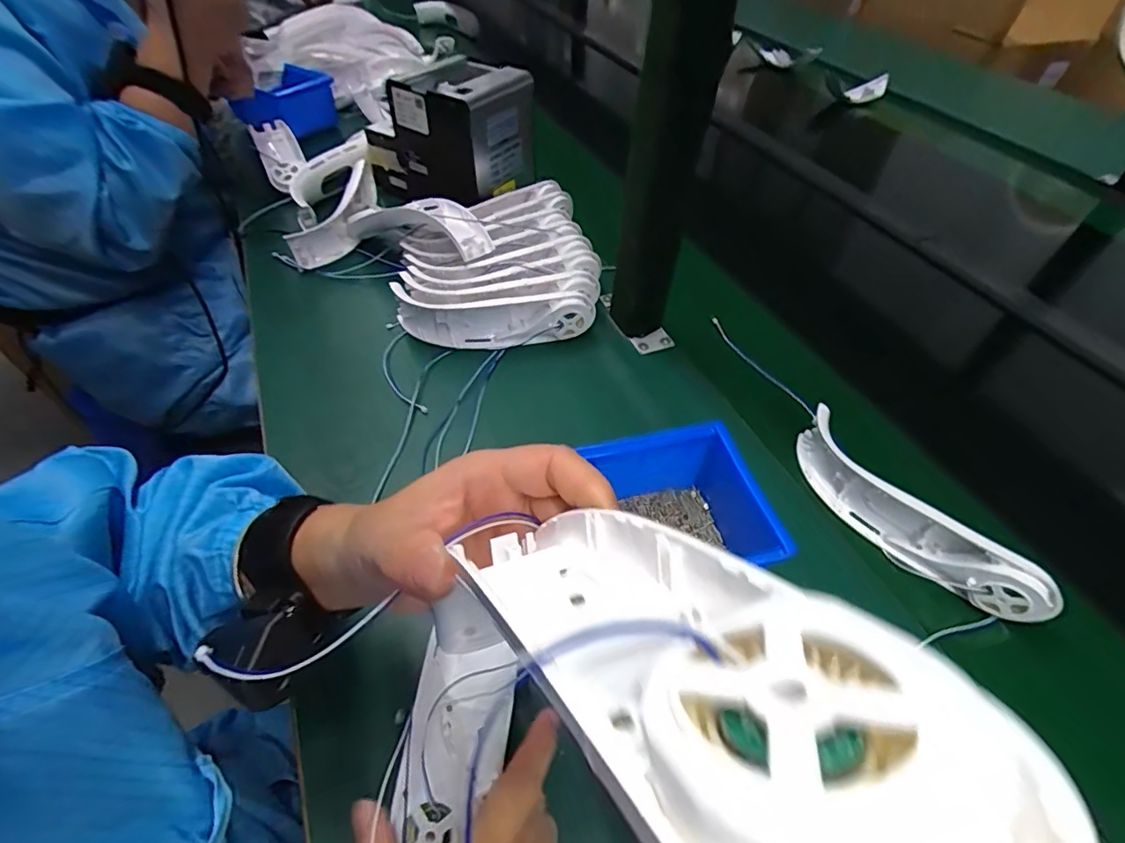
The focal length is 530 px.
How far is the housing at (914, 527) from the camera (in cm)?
39.7
